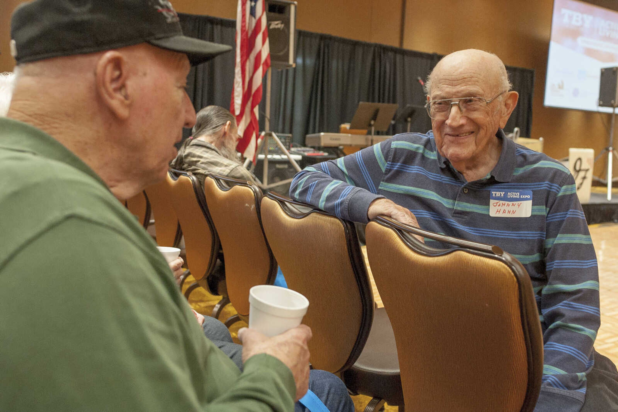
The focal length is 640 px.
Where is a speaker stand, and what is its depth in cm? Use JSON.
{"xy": [265, 146], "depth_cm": 442.5}
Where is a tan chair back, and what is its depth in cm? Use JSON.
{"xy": [323, 277], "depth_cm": 189.8}
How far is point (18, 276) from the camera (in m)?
1.246
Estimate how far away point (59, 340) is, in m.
1.243
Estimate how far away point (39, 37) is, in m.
1.361
